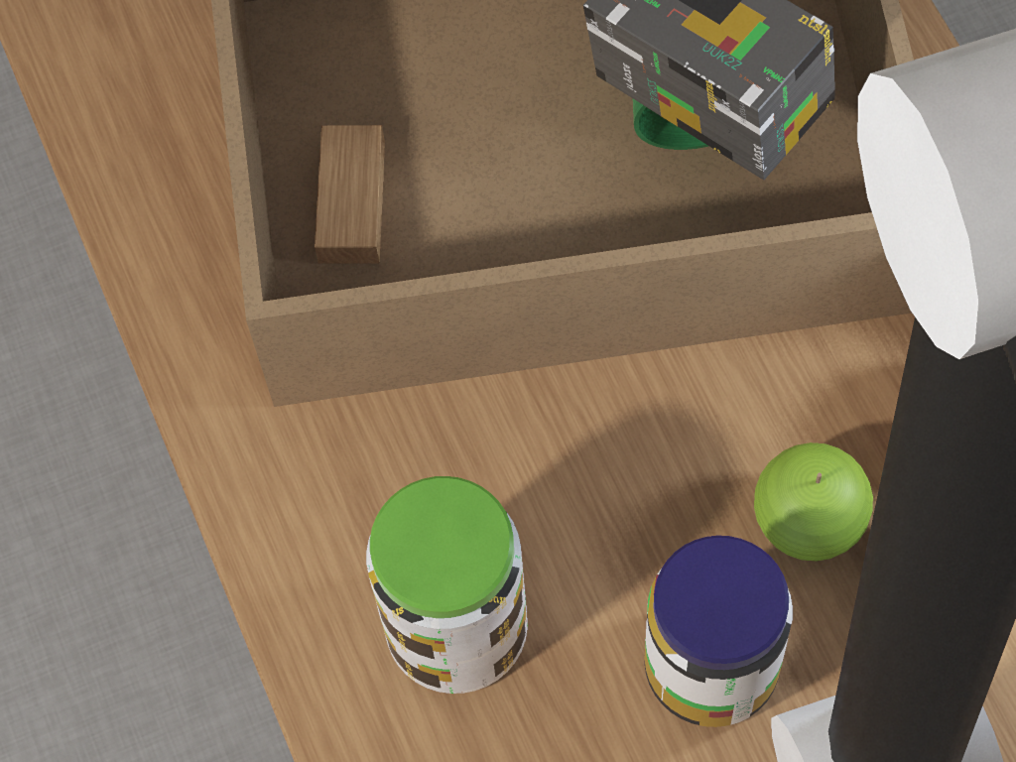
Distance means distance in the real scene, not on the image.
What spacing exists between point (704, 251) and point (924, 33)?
0.29 meters

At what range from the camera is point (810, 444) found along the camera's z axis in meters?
1.31

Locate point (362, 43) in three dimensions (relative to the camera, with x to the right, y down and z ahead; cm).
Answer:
(-9.4, -21.9, 148.8)

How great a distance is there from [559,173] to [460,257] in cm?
8.5

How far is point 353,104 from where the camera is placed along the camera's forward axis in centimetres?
146.9

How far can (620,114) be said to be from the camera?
1459 mm

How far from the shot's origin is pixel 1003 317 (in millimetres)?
628

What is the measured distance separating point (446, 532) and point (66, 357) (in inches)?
45.11

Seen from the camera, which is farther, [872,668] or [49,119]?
[49,119]

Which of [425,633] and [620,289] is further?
[620,289]

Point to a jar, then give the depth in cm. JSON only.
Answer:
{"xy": [716, 630], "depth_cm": 119.8}

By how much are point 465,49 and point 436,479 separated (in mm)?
382

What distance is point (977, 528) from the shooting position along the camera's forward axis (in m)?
0.80

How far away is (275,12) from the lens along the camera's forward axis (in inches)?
59.07

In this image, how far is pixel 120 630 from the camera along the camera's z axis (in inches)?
84.54

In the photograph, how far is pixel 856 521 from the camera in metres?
1.29

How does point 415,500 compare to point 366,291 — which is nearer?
point 415,500

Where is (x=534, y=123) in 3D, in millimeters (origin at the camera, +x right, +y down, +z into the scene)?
(17, -163, 1459)
